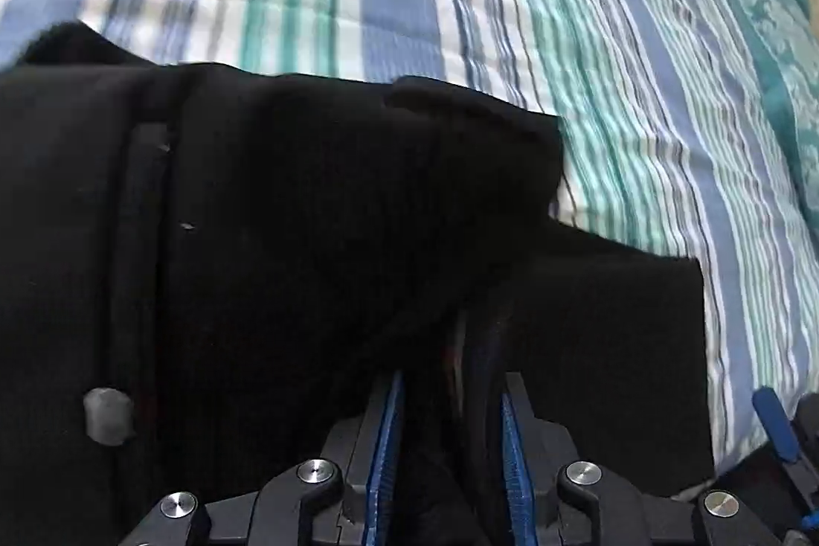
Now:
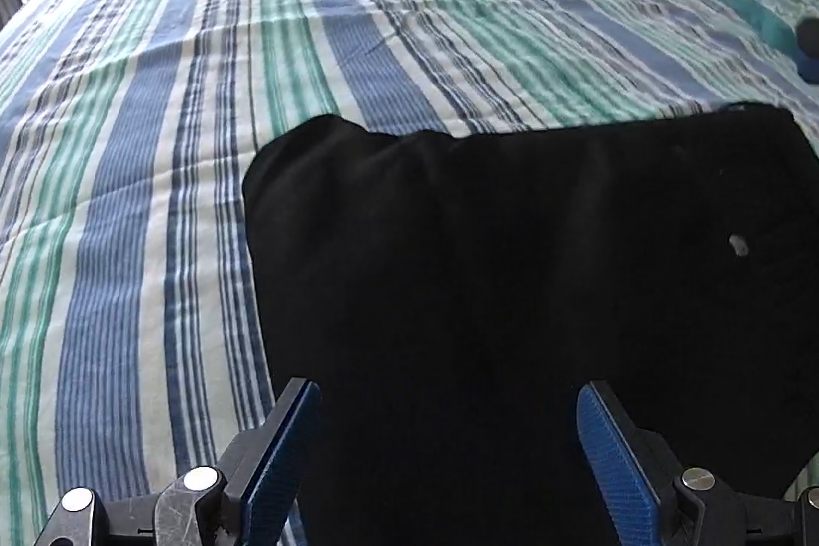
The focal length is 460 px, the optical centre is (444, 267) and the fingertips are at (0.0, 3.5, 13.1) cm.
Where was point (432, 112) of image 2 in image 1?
[436, 33]
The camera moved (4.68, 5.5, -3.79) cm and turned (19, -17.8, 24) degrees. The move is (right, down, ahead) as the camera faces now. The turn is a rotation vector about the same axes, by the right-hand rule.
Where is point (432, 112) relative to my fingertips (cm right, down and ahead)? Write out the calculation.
Match in image 1: (436, 33)
Lens distortion: too large to triangulate
Estimated depth ~ 32.0 cm
Right of the camera ~ -0.9 cm
Down from the camera ~ -11.2 cm
From the fingertips = (right, down, depth) - fingertips = (-0.9, -11.2, 32.0) - (0.0, 3.5, 13.1) = (-0.9, -14.7, 18.9) cm
If I closed now, would that point be between the fingertips? no
